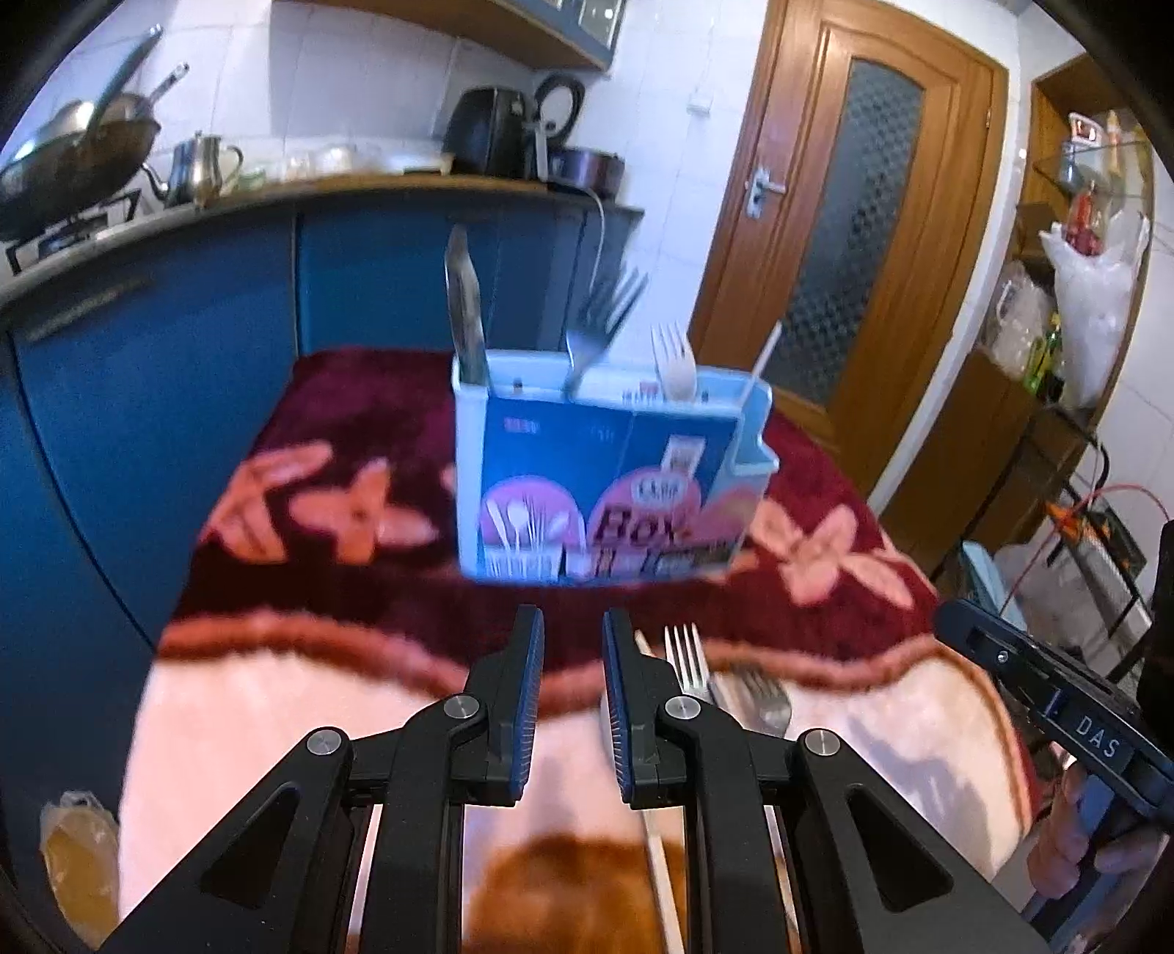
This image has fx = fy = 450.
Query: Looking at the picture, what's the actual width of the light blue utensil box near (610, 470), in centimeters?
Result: Something like 12.7cm.
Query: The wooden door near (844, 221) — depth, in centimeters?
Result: The wooden door near (844, 221) sits about 102.6cm away.
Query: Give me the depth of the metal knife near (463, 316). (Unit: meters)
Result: It's 0.215m away.
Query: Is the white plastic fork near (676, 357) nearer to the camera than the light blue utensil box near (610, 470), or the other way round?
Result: Should be the light blue utensil box.
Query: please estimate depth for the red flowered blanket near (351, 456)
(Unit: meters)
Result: Depth: 0.311m.
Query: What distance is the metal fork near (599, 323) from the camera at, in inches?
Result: I'd estimate 9.1in.
